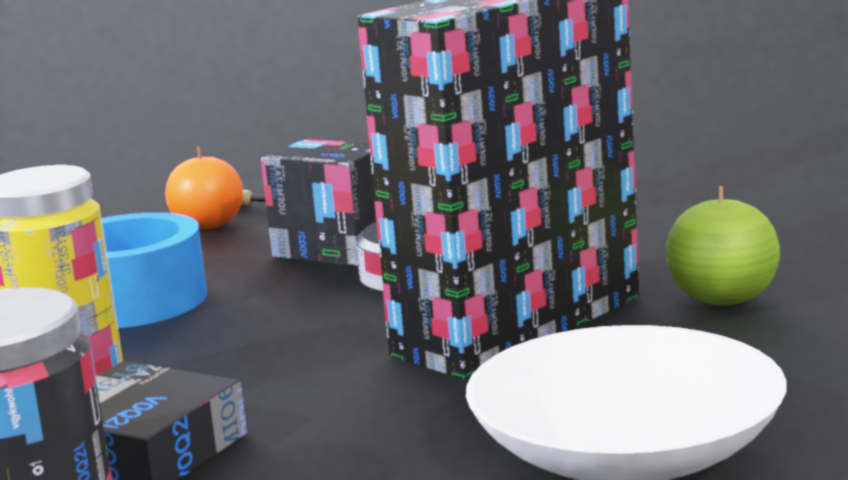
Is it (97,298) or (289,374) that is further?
(289,374)

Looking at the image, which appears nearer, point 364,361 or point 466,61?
point 466,61

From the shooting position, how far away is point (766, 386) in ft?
2.39

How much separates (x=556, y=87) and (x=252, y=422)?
0.840 feet

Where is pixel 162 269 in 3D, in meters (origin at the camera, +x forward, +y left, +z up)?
(0.964, 0.170, -0.019)

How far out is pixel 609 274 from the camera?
91.4 centimetres

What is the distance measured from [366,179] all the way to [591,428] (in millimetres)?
347

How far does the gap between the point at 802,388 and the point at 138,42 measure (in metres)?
1.48

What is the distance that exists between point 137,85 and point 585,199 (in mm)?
1004

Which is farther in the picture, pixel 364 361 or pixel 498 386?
pixel 364 361

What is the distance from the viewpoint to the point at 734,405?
0.74 metres

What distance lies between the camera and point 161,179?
4.359 feet

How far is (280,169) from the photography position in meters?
1.05

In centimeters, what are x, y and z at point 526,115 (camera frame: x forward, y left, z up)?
(83.6, -5.8, 7.0)

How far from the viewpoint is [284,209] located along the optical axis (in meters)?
1.06

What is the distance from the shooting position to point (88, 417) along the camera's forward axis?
66.0 cm

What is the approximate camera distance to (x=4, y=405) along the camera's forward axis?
0.63m

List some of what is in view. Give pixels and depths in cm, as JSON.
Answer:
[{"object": "box", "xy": [166, 419], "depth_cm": 73.7}]
